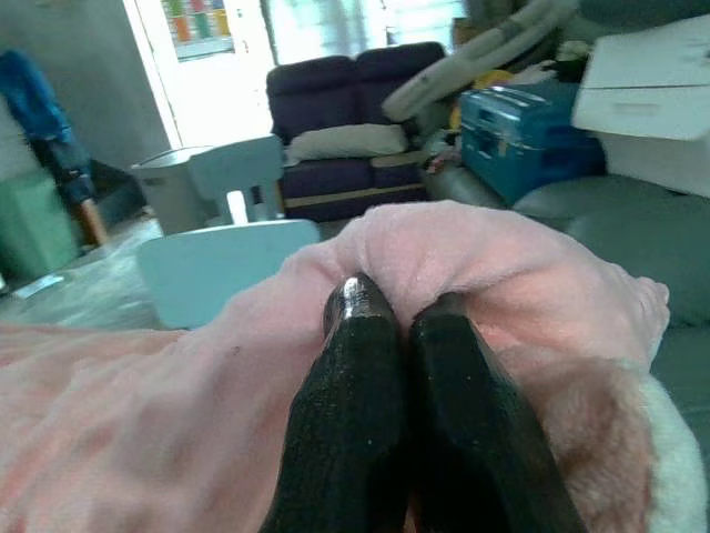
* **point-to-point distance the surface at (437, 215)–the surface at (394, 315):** 1.1 inches
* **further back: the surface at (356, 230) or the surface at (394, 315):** the surface at (356, 230)
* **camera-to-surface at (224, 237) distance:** 34.5 inches
